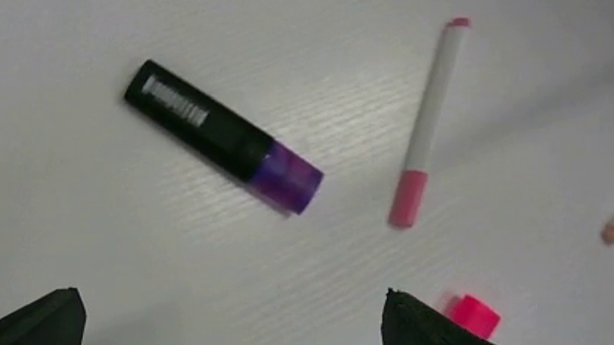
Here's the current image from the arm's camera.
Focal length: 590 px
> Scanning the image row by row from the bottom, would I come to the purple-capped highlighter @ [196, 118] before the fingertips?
No.
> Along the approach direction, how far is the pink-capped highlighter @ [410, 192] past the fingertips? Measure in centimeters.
14.1 centimeters.
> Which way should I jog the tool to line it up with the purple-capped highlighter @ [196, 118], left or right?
Left.
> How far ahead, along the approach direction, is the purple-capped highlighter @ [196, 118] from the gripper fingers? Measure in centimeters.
14.2 centimeters.
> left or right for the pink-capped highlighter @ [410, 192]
Right.
